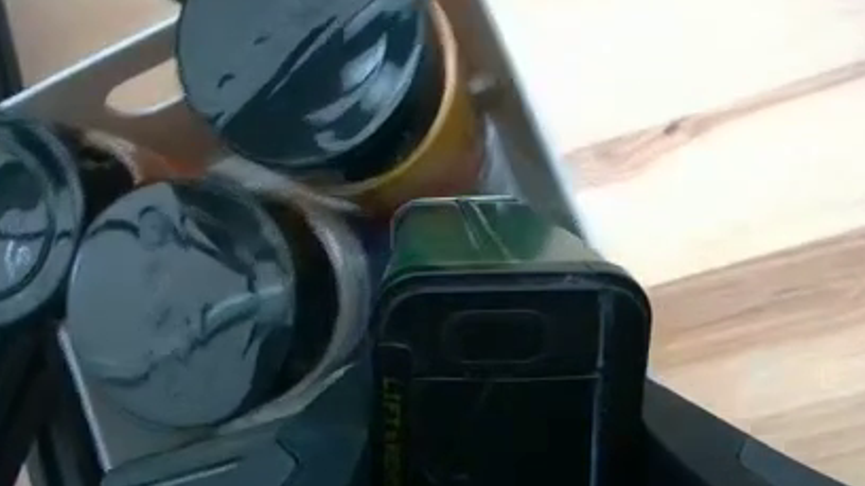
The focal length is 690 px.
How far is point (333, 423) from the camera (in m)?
0.077
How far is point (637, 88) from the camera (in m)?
0.215
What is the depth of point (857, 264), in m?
0.202
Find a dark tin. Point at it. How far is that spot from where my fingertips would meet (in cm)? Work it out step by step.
Where the fingertips would meet: pixel (480, 383), depth: about 11.0 cm
Dark tin: pixel (310, 64), depth: about 10.7 cm
Ahead = object depth - fingertip depth = 10.7 - 11.0 = -0.3 cm
Right of the fingertips: about -2.7 cm
Down from the fingertips: about -5.0 cm
Straight-line distance = sqrt(ahead^2 + right^2 + down^2) = sqrt((-0.3)^2 + (-2.7)^2 + (-5.0)^2) = 5.7 cm
